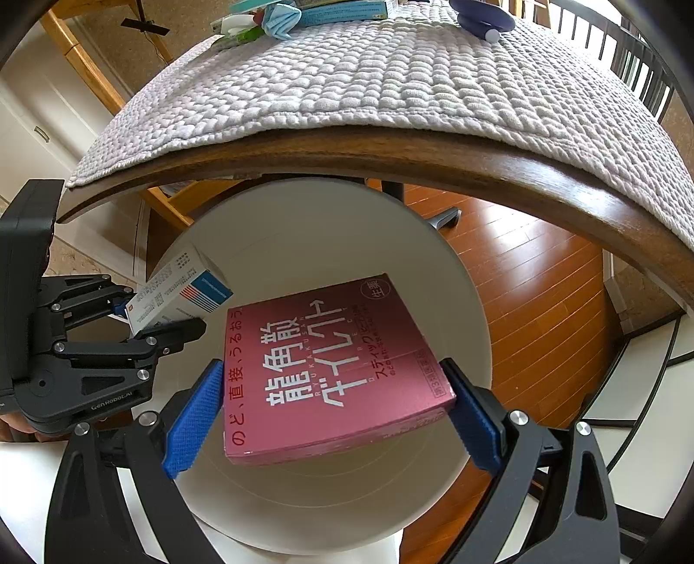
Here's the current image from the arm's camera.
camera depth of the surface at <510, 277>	0.819 meters
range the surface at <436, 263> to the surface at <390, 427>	0.089 meters
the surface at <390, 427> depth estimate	0.080 meters
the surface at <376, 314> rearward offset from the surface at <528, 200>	0.043 meters
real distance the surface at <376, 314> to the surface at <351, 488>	0.103 meters
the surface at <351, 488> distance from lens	0.122 meters
